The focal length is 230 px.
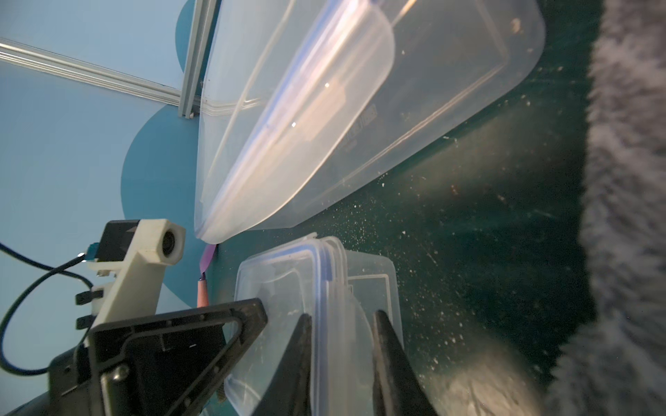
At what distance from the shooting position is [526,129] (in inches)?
3.53

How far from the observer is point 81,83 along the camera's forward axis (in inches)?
22.52

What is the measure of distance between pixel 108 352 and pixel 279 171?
125 mm

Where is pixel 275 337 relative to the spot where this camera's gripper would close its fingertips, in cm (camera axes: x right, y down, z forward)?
(-4.1, 3.2, 5.2)

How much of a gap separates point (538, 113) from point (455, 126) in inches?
1.21

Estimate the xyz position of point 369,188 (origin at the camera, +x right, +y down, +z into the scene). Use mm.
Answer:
(24, -5, 156)

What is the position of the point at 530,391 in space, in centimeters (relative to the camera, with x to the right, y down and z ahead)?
(7.0, 6.5, 8.2)

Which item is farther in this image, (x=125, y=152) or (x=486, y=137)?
(x=125, y=152)

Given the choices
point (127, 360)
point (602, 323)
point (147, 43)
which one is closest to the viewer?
point (602, 323)

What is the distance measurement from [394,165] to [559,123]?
2.86 inches

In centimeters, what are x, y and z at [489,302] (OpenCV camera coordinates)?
(6.4, 4.0, 9.5)

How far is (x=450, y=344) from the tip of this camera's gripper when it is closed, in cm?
5.1

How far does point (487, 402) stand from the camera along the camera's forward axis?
0.093 meters

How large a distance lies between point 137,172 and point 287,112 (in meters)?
0.720

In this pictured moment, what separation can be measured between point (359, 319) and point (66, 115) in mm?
814

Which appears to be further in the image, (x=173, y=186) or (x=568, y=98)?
(x=173, y=186)

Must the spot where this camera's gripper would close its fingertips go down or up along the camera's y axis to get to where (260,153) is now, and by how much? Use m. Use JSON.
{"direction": "up", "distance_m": 0.066}

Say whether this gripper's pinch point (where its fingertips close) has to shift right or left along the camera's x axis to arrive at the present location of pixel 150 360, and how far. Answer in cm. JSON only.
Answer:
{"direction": "left", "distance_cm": 10.1}

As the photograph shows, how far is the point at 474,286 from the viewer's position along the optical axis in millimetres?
100

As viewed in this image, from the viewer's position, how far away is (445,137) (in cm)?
11.6

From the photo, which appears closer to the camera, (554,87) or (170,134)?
(554,87)

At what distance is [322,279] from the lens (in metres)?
0.093

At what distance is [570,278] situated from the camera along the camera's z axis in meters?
0.077

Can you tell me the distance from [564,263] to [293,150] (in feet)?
0.322

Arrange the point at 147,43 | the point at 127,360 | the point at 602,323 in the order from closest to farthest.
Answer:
the point at 602,323 < the point at 127,360 < the point at 147,43

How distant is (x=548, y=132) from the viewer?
8.4cm

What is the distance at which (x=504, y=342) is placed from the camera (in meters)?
0.090
